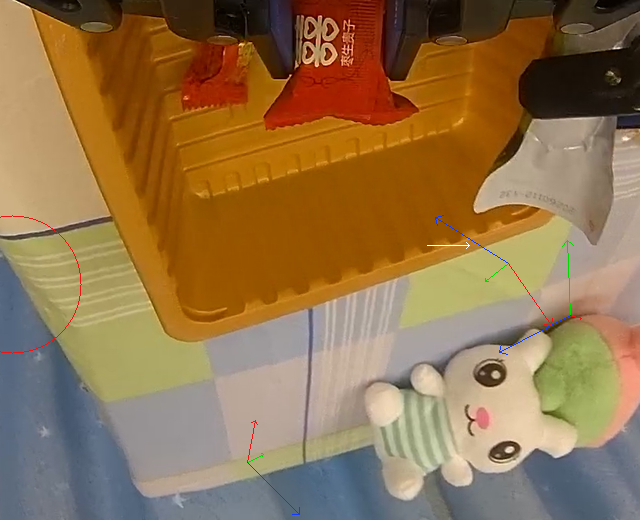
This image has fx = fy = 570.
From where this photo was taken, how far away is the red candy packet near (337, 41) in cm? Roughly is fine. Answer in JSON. {"result_cm": 13}
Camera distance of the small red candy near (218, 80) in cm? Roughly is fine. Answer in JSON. {"result_cm": 23}
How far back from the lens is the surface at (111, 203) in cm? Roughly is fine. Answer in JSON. {"result_cm": 20}
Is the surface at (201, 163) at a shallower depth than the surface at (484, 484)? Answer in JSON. {"result": true}
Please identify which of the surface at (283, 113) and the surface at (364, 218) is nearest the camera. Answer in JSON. {"result": "surface at (283, 113)"}
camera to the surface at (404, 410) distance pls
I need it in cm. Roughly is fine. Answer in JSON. {"result_cm": 51}
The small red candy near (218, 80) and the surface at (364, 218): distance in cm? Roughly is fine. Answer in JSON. {"result_cm": 11}
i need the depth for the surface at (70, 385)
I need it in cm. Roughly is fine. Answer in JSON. {"result_cm": 76}
